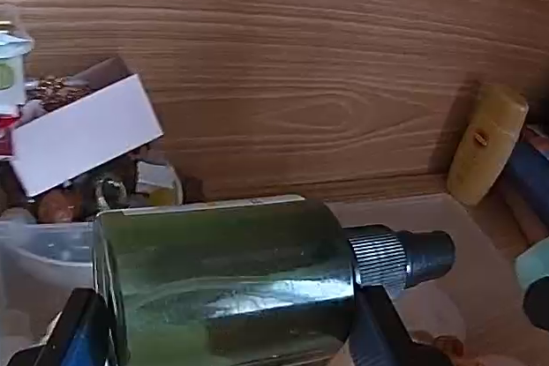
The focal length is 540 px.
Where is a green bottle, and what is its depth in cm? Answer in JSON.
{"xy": [232, 286], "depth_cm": 10.4}
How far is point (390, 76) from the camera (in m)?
0.385
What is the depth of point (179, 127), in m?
0.350
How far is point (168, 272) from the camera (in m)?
0.101
